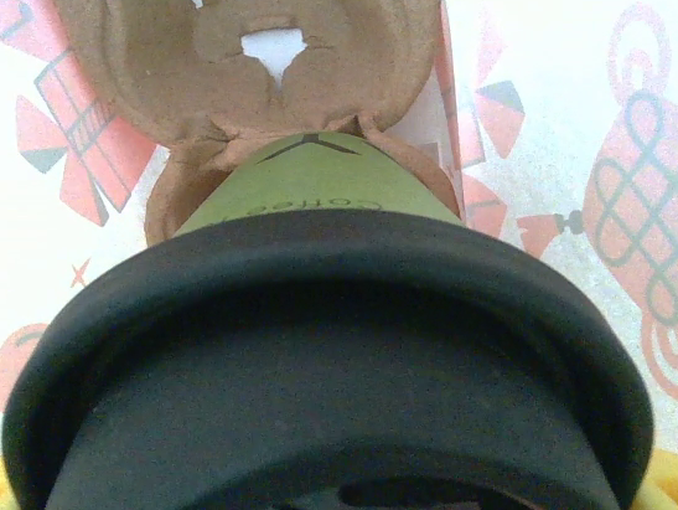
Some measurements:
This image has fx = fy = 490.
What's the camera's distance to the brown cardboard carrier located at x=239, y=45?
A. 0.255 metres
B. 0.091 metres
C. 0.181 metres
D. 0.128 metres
C
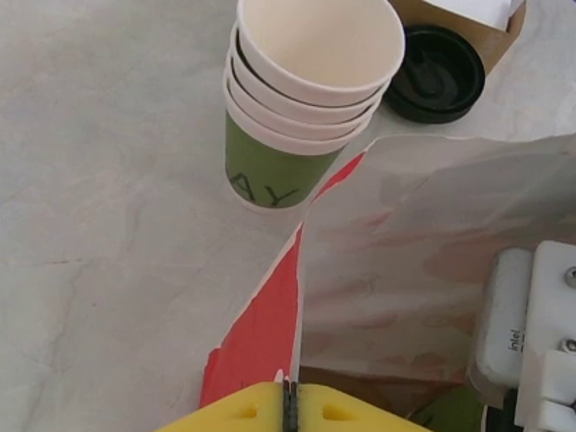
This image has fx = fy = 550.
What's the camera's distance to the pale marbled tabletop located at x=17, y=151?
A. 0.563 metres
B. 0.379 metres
B
